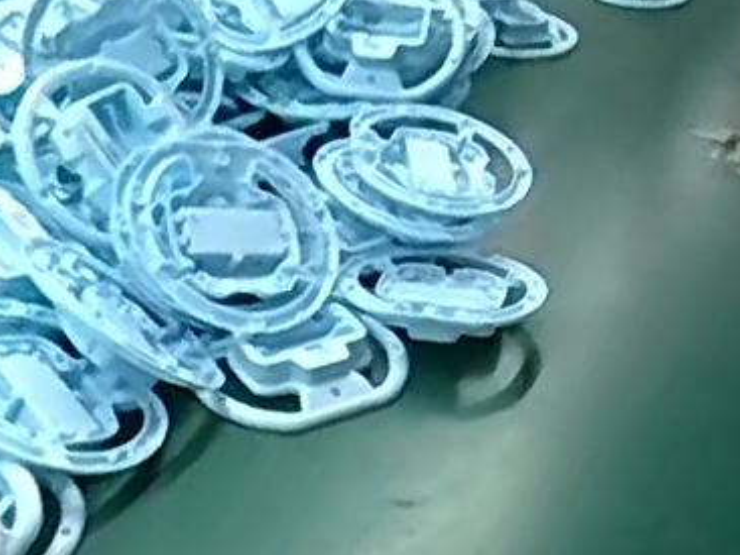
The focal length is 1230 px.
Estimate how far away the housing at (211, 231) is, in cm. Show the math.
Edges: (111, 235), (338, 235)
Physical size ≈ 11.1 cm
Apparent size = 338 - 111 = 227 px
Depth = focal length * physical size / apparent size = 1230 * 11.1 / 227 = 60.1 cm
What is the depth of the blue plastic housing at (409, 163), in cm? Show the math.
Edges: (311, 171), (532, 171)
Physical size ≈ 12.2 cm
Apparent size = 532 - 311 = 221 px
Depth = focal length * physical size / apparent size = 1230 * 12.2 / 221 = 67.9 cm
